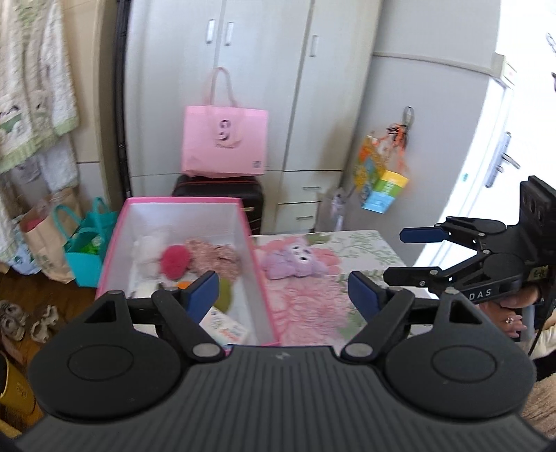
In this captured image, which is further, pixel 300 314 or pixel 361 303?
pixel 300 314

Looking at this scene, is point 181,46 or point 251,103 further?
point 251,103

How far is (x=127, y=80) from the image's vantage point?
2.465 ft

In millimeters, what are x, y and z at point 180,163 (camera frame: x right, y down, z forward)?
(-422, -216, 1029)

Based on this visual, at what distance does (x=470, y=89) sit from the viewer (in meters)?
0.578

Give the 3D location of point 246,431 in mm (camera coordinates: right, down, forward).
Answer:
(-6, 39, 34)

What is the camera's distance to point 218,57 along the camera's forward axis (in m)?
0.832

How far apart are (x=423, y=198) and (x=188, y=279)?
0.804m

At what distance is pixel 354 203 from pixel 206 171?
74.5 centimetres

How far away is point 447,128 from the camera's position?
0.705 metres

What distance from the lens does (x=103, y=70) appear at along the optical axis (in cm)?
79.9

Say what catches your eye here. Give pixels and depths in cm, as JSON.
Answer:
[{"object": "floral-cloth worktop", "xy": [354, 243], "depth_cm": 59.3}, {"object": "round magenta fuzzy ball", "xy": [174, 260], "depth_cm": 40.0}]

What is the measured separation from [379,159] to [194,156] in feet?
2.254

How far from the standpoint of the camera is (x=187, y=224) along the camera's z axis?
1.491 feet

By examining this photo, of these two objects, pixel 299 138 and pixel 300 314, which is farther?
pixel 299 138

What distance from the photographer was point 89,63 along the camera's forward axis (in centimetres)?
70.8

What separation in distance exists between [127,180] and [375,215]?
1135 millimetres

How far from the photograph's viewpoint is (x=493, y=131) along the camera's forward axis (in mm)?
591
